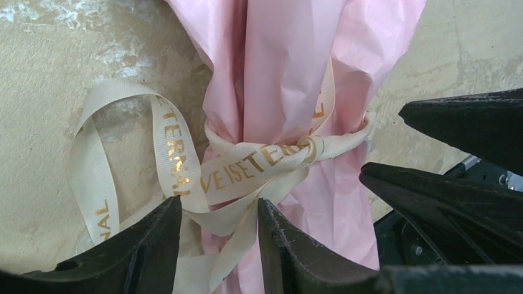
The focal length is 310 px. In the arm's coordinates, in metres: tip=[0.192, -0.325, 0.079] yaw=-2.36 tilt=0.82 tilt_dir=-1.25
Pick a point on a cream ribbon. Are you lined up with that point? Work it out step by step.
Cream ribbon: pixel (250, 167)
Where the gripper would land if lowered vertically: (206, 196)
Error right in the image ≈ 0.011 m
Error up in the image ≈ 0.018 m
Image right, in the arm's axes = (cos(yaw), sin(yaw)) = (cos(-2.36), sin(-2.36)) = (-0.710, -0.704)
Image up, in the arm's axes = (-sin(yaw), cos(yaw)) = (0.704, -0.710)
Move = error right × image right + error up × image up = 0.011 × (-0.710, -0.704) + 0.018 × (0.704, -0.710) = (0.005, -0.021) m
Goal = tip + move = (0.192, -0.325) + (0.005, -0.021) = (0.197, -0.346) m
Length of the move = √(0.005² + (-0.021)²) = 0.022 m
Lined up (within 0.02 m)? 0.022 ≥ 0.02, so no
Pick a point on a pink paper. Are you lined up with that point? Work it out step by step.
Pink paper: pixel (285, 51)
Where the gripper would land if lowered vertically: (206, 196)
Error right in the image ≈ 0.017 m
Error up in the image ≈ 0.068 m
Image right, in the arm's axes = (cos(yaw), sin(yaw)) = (cos(-2.36), sin(-2.36)) = (-0.710, -0.704)
Image up, in the arm's axes = (-sin(yaw), cos(yaw)) = (0.704, -0.710)
Move = error right × image right + error up × image up = 0.017 × (-0.710, -0.704) + 0.068 × (0.704, -0.710) = (0.036, -0.060) m
Goal = tip + move = (0.192, -0.325) + (0.036, -0.060) = (0.228, -0.385) m
Length of the move = √(0.036² + (-0.060)²) = 0.070 m
Lined up (within 0.02 m)? 0.070 ≥ 0.02, so no
